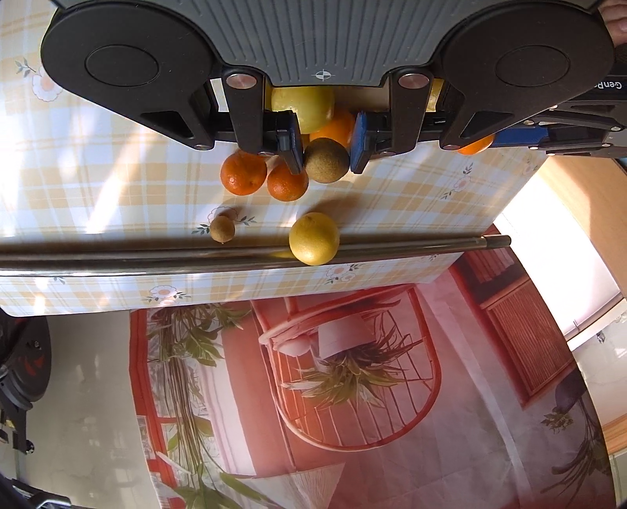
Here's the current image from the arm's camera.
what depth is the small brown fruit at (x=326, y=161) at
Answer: 125 millimeters.
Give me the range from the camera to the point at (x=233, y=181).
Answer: 225 millimeters.
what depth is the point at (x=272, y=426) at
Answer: 595 millimeters.
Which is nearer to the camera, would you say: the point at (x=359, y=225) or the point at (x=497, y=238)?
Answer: The point at (x=359, y=225).
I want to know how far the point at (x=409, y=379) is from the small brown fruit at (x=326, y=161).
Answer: 629 millimeters.
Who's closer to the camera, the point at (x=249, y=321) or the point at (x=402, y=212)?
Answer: The point at (x=402, y=212).
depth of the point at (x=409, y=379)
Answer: 600 millimeters.
